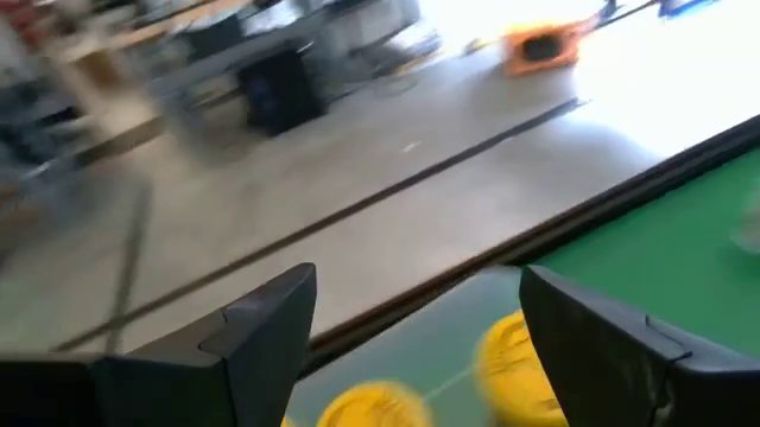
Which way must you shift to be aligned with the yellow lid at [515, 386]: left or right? right
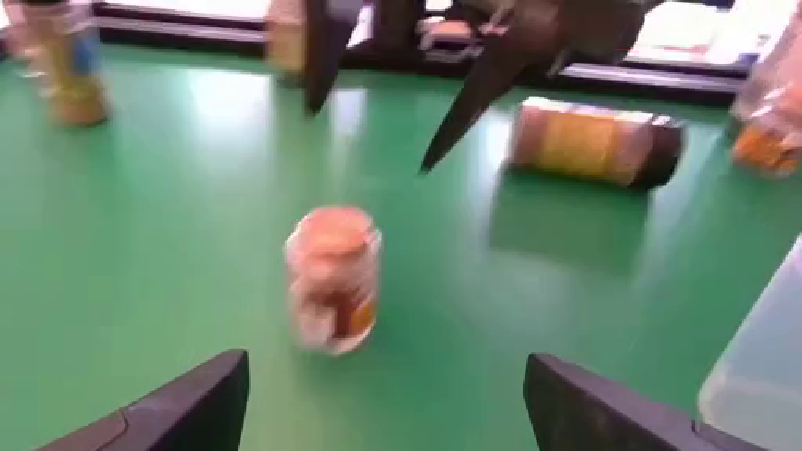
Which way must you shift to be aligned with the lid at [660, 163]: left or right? right
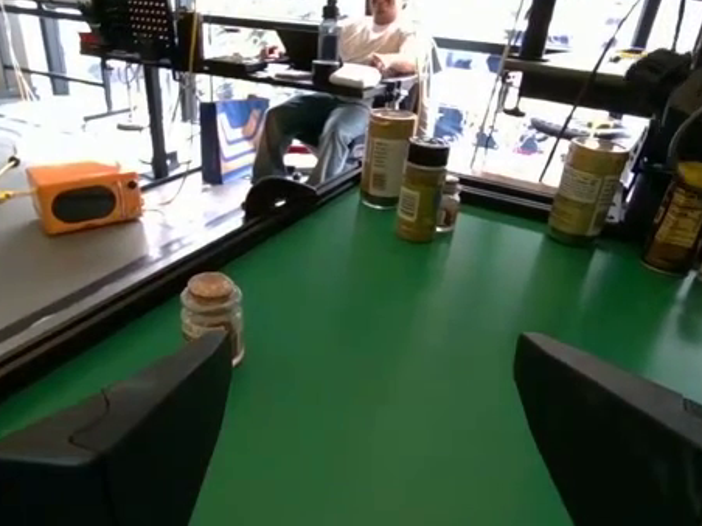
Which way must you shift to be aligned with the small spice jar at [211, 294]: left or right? left
